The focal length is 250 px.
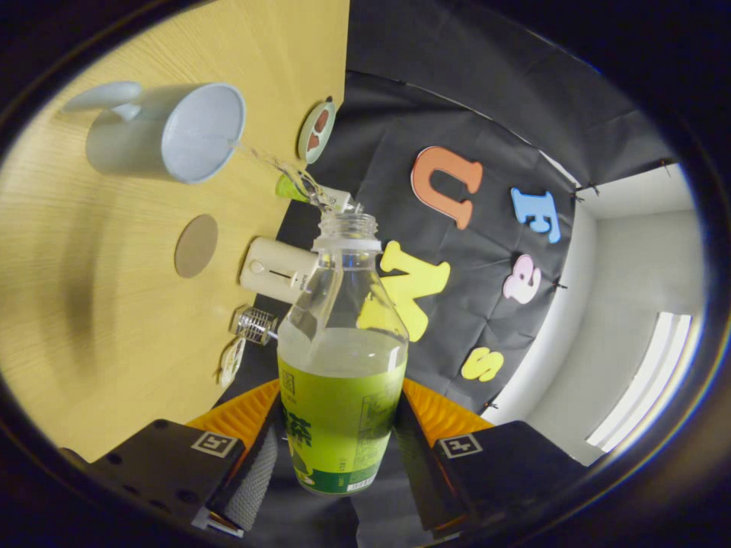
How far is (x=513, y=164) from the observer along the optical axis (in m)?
0.859

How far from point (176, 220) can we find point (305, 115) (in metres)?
0.416

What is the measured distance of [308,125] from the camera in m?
0.437

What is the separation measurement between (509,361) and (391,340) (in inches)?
53.03

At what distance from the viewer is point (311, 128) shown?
44.4 cm

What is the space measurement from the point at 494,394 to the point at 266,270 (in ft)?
4.639

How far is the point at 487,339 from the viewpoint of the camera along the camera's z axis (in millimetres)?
1014

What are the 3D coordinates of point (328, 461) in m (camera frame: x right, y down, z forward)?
(-0.015, 0.107, 0.085)

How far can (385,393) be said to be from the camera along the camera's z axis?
3.55 inches

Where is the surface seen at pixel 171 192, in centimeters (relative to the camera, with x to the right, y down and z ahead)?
(-21.4, -10.9, 19.5)

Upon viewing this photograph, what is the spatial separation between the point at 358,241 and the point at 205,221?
1.017ft

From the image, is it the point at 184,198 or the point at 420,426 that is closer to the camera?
the point at 420,426

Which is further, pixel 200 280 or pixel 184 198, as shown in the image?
pixel 200 280

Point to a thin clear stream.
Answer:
(276, 166)

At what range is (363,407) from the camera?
0.085m

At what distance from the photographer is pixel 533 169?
87.8 cm

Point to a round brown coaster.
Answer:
(196, 245)

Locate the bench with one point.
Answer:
(78, 304)

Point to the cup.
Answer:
(169, 133)

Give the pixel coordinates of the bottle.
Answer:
(343,358)

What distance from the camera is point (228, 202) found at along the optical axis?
1.111 feet

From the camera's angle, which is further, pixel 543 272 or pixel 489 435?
pixel 543 272

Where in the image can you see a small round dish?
(316, 131)
